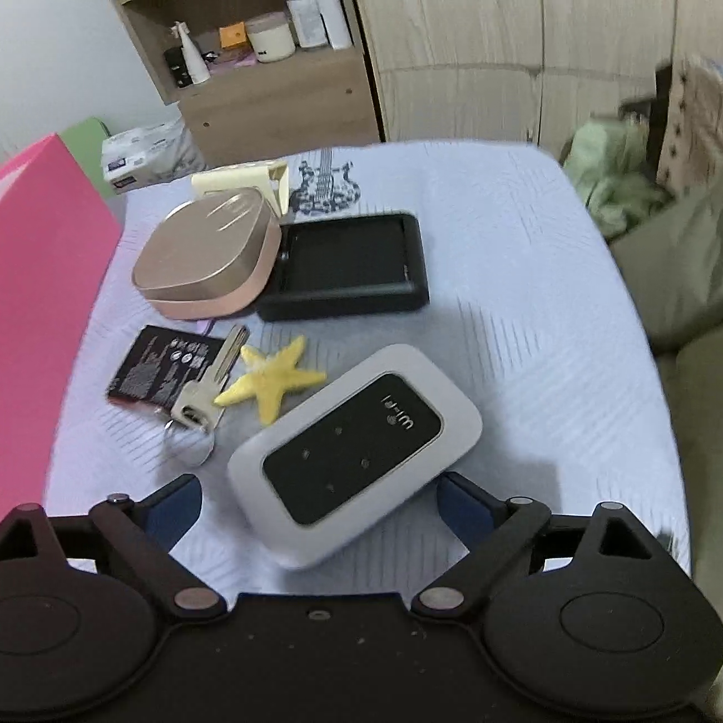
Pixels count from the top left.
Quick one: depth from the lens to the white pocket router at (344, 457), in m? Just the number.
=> 0.145
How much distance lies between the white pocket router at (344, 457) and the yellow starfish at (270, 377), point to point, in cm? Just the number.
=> 5.1
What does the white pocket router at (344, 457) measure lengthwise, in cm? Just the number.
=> 8.9
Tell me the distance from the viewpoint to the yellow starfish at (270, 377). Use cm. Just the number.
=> 17.6
